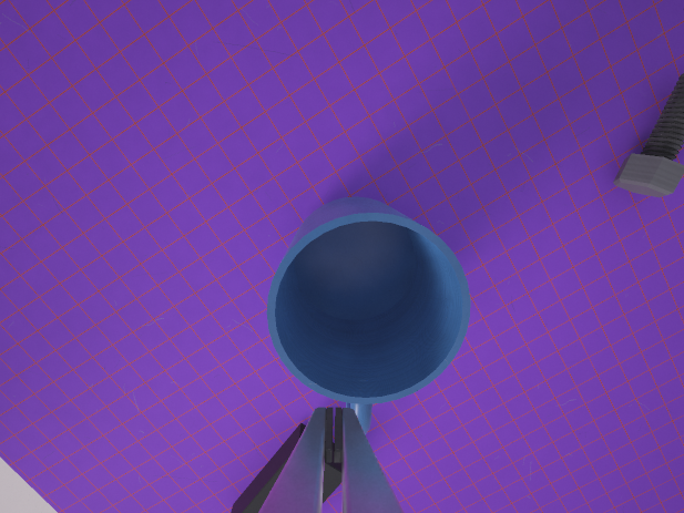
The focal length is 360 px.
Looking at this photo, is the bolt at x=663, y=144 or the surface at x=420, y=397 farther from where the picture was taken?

surface at x=420, y=397

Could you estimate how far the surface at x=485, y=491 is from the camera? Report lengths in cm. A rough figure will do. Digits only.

26

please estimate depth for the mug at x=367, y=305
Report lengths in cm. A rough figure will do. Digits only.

22

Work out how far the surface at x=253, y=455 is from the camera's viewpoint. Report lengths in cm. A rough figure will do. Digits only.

25

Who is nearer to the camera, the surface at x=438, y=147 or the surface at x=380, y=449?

surface at x=438, y=147

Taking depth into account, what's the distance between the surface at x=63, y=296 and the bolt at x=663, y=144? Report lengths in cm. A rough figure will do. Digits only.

35

